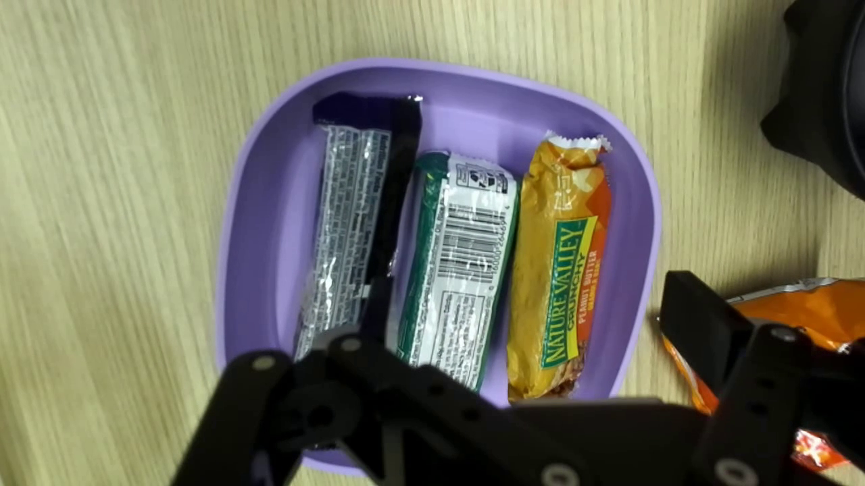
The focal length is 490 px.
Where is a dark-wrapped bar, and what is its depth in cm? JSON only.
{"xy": [358, 216], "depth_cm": 20.1}
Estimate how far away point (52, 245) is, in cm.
21.4
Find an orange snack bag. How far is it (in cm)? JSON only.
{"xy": [803, 307], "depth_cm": 23.3}
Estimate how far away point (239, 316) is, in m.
0.21
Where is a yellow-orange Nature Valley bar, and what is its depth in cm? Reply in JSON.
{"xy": [553, 291], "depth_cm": 20.4}
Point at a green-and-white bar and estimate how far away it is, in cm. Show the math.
Position in the image: (465, 263)
Opposite edges: (415, 263), (502, 279)
Apparent span = √((502 - 415)² + (279 - 263)²) = 88 px
Physical span ≈ 3.8 cm
Distance = focal length · physical span / apparent span = 490 · 3.8 / 88 = 21.2 cm
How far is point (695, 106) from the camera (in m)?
0.24
